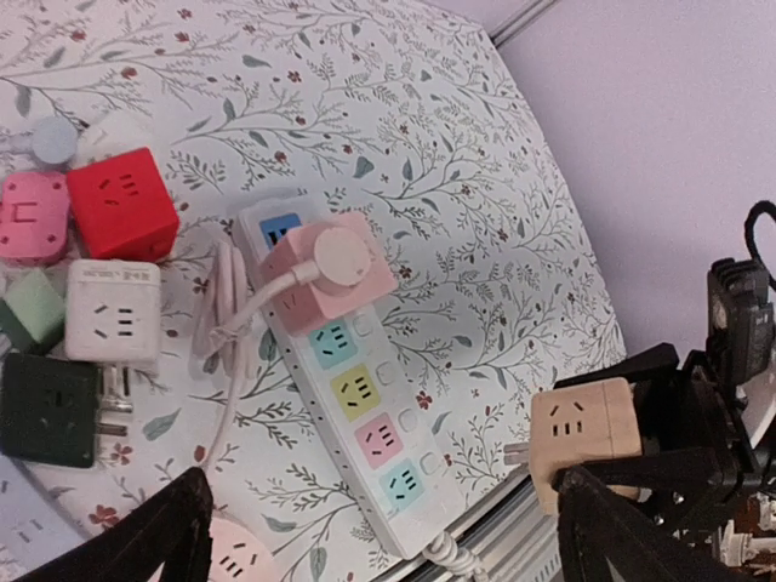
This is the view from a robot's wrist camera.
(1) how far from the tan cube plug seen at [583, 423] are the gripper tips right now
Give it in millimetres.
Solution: Approximately 139 millimetres
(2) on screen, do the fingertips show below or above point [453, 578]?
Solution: Above
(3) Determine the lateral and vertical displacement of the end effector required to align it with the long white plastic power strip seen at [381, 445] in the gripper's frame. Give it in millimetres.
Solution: Left 3 millimetres, down 146 millimetres
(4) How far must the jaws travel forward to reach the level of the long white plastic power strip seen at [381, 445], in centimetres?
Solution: Approximately 16 centimetres
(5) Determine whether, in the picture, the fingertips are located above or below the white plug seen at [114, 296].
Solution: Below
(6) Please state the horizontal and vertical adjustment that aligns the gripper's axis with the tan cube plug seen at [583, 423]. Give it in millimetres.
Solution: Right 101 millimetres, down 55 millimetres
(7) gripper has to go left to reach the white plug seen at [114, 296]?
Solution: Yes
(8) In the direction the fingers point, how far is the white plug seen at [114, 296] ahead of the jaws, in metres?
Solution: Approximately 0.11 metres
